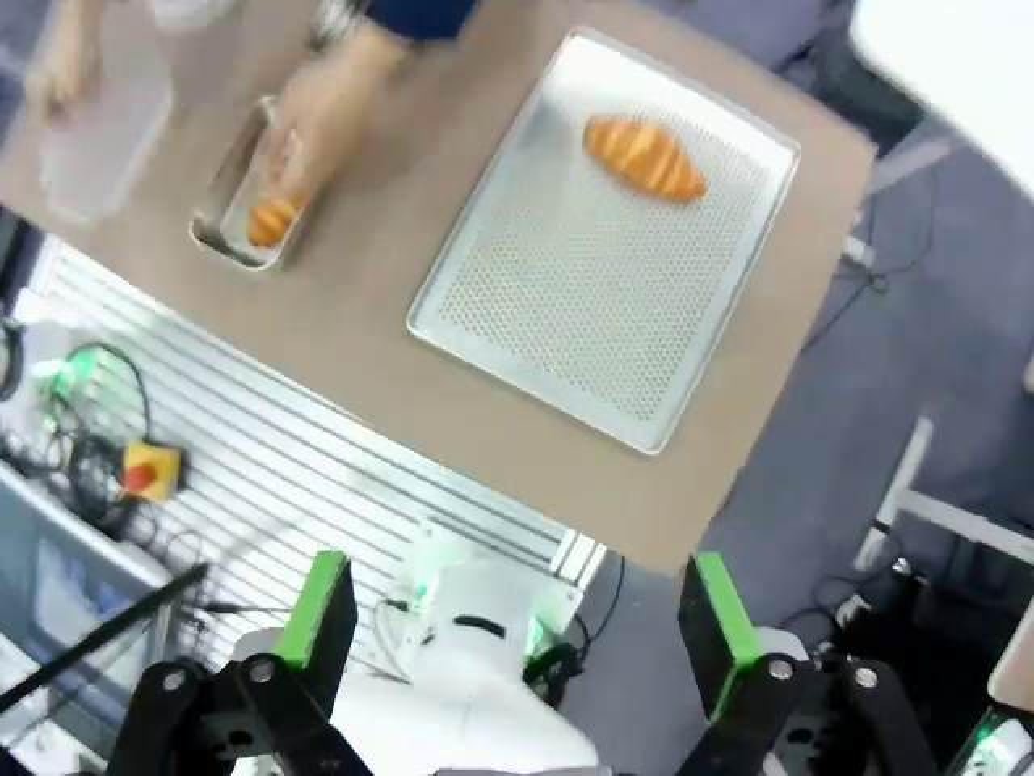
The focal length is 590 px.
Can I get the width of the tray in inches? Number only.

12.2

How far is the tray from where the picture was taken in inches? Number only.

24.3

